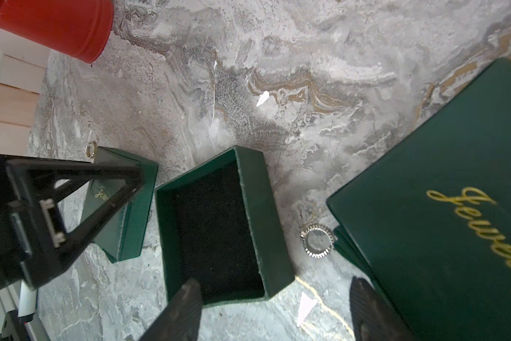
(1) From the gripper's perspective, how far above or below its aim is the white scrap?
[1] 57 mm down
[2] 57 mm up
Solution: 1
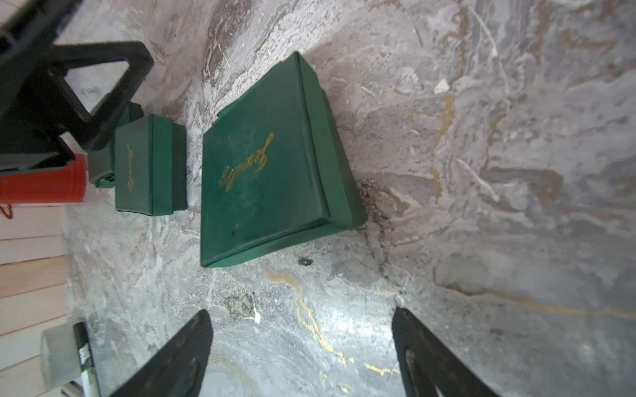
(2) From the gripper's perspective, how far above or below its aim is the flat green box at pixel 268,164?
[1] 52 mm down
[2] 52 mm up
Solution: 2
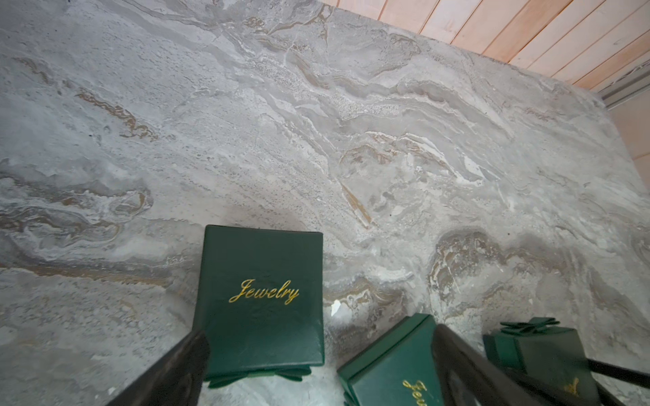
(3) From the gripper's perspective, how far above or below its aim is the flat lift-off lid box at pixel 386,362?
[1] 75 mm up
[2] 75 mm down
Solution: 2
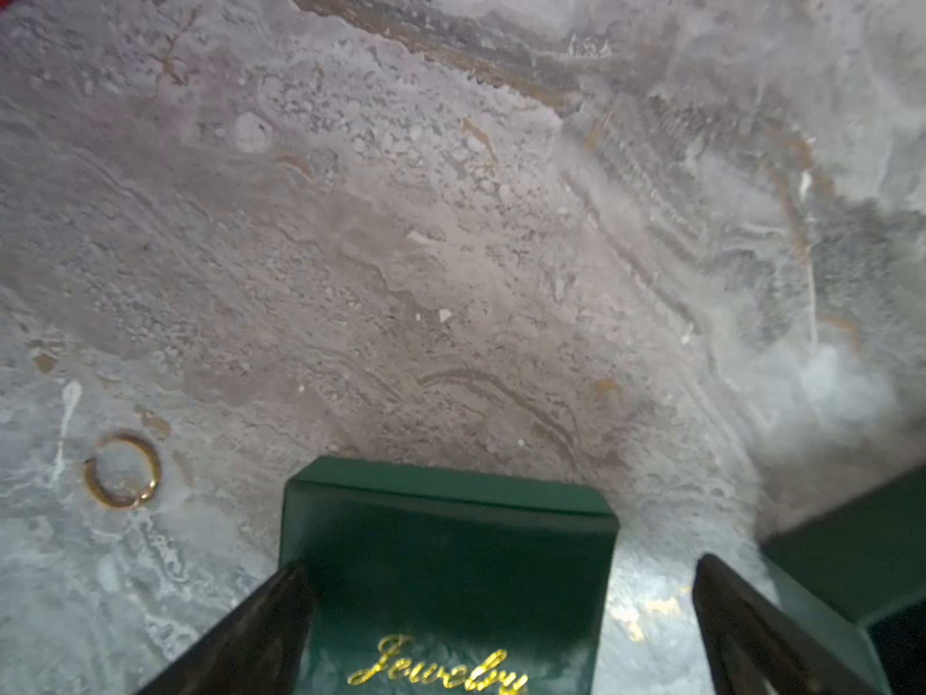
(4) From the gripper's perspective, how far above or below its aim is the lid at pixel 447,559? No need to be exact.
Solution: 6 mm up.
